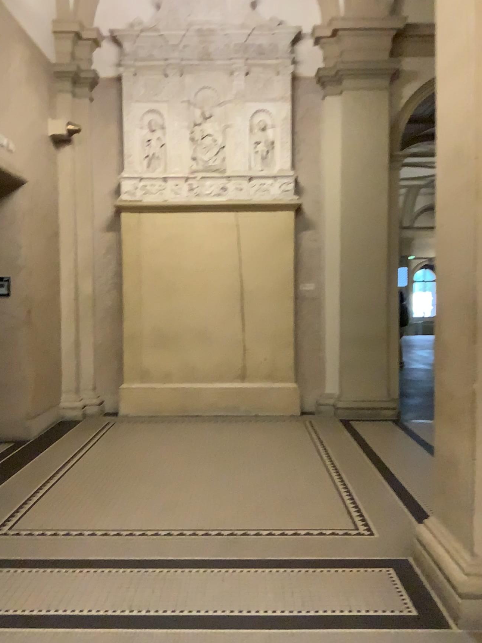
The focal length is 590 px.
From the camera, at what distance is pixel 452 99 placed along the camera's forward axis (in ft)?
9.13

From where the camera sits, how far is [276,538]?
363 centimetres

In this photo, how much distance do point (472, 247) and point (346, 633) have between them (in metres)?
1.83

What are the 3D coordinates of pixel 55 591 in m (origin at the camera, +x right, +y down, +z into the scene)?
(-0.94, 1.37, 3.02)

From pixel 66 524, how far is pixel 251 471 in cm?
165

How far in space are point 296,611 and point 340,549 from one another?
0.70m

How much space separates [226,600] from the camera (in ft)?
9.65

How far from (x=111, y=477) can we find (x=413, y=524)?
2401 millimetres

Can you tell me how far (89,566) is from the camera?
3.29 metres

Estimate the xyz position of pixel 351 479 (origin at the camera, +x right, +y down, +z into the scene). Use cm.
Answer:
(87, 124, 468)

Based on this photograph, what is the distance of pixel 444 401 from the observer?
295cm

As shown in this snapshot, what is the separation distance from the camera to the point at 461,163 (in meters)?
2.76

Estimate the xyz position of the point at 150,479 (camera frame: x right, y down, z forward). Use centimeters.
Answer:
(-72, 126, 476)

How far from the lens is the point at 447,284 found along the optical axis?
2894 mm

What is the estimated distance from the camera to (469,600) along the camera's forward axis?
274 cm

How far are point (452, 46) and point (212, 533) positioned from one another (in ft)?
9.94

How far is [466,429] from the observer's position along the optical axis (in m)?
2.81
